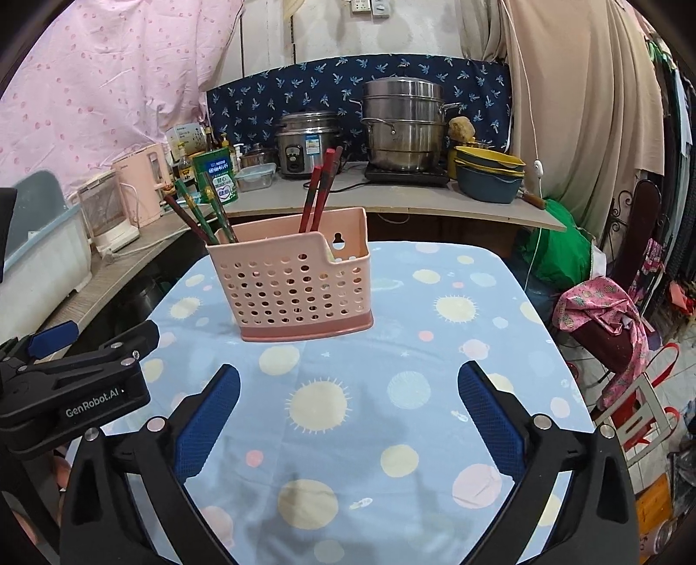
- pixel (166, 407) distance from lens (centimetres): 26
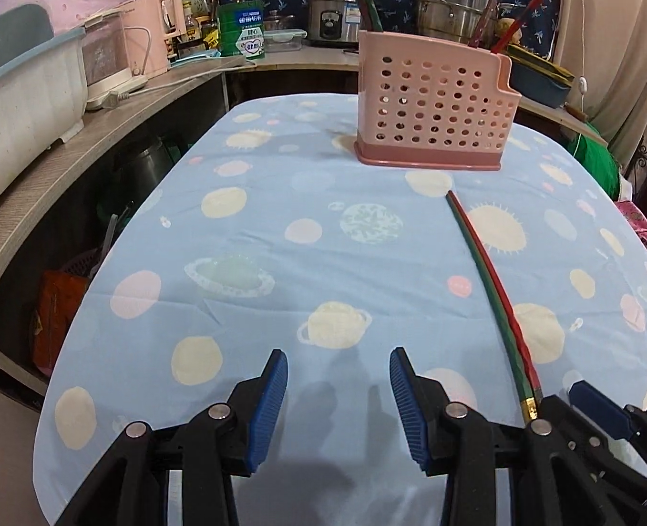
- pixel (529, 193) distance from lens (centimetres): 28
